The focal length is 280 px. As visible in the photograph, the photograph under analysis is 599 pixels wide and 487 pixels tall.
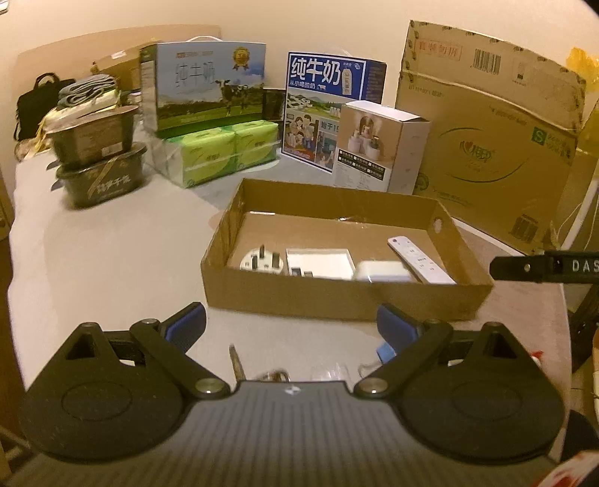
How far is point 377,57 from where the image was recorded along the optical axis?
100.1 cm

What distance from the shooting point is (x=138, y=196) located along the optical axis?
496 millimetres

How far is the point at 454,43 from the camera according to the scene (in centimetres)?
37.8

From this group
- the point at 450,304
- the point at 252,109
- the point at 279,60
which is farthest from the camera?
the point at 279,60

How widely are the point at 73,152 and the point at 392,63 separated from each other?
118.1 cm

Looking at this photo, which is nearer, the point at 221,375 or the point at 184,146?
the point at 221,375

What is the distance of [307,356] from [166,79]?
525 mm

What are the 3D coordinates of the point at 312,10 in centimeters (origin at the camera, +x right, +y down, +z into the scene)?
(10.2, -114.0, 105.8)

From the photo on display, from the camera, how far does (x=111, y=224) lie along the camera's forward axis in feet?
1.343

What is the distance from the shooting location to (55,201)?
0.456 meters

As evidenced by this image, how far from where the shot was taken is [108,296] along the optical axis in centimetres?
28.9

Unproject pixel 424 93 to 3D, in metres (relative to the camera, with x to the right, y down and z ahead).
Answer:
(0.267, -0.291, 0.466)

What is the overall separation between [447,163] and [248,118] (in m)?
0.466

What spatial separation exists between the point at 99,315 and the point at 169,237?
166 millimetres

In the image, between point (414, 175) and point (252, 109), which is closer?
point (414, 175)

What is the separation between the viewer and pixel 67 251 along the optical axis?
34.0cm

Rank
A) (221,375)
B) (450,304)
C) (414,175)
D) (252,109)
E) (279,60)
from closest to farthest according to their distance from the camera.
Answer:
(221,375), (450,304), (414,175), (252,109), (279,60)

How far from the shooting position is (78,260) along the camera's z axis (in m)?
0.329

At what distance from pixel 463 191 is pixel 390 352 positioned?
40.9 centimetres

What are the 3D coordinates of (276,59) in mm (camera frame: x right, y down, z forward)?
(-91, -1002, 1341)

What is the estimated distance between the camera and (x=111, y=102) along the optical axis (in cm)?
86.3

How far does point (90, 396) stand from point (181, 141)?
20.65 inches

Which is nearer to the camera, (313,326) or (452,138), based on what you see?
(313,326)
